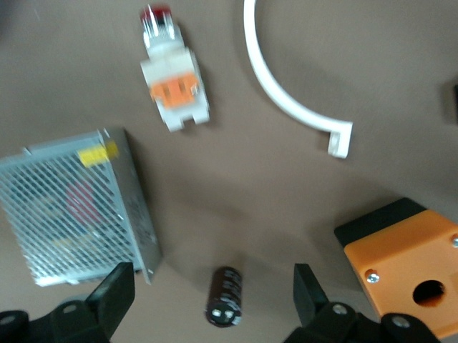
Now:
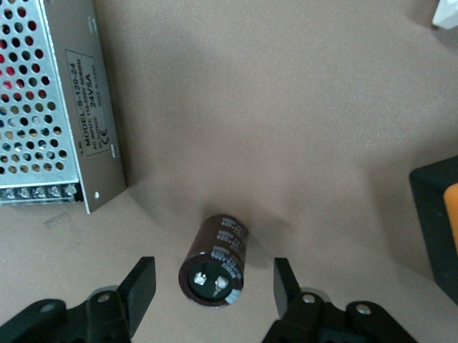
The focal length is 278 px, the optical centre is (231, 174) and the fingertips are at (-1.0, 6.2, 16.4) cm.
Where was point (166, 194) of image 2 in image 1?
[188, 257]
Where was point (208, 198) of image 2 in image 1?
[214, 255]
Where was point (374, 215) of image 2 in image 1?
[318, 255]
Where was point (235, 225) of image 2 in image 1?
[233, 274]
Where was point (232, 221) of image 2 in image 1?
[231, 272]
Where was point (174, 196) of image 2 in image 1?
[193, 258]
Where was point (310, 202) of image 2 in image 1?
[278, 251]
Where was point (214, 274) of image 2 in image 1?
[224, 309]
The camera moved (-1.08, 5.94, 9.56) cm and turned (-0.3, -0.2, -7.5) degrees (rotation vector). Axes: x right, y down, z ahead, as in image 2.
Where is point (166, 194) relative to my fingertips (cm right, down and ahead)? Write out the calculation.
Match in image 1: (188, 257)
Lens distortion: small
Without the rotation = (188, 257) rotated by (0.3, 0.2, 7.5) degrees = (179, 249)
Parallax in y = 249 - 194 = 55 px
Pixels from centre = 249 - 174 = 75 px
Depth = (focal length · move down - pixels from centre · move ahead) / parallax = (278 · 5.94 - 75 · 9.56) / 55 = (1651.32 - 717) / 55 = 934.32 / 55 = 17.0 cm
Right of the camera = (x - centre x) · depth / focal length = (166 - 231) · 17.0 / 278 = -4.0 cm
Down from the camera = (y - centre y) · depth / focal length = (194 - 174) · 17.0 / 278 = 1.2 cm
Offset = (right, down, depth) - fingertips = (-4.0, 1.2, 17.0) - (-1.0, 6.2, 16.4) = (-3.0, -5.0, 0.6) cm
Between the fingers? no
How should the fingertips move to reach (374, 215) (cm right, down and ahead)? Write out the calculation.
Match in image 1: (318, 255)
Lens distortion: small
Without the rotation = (318, 255) rotated by (0.3, 0.2, 7.5) degrees = (308, 264)
Parallax in x = 308 - 374 = -66 px
Pixels from centre = 308 - 231 = 77 px
Depth = (focal length · move right - pixels from centre · move ahead) / parallax = (278 · (-1.08) - 77 · 9.56) / (-66) = (-300.24 - 736.12) / (-66) = -1036.36 / (-66) = 15.7 cm
Right of the camera = (x - centre x) · depth / focal length = (374 - 231) · 15.7 / 278 = 8.1 cm
Down from the camera = (y - centre y) · depth / focal length = (215 - 174) · 15.7 / 278 = 2.3 cm
Offset = (right, down, depth) - fingertips = (8.1, 2.3, 15.7) - (-1.0, 6.2, 16.4) = (9.1, -3.9, -0.7) cm
Between the fingers? no
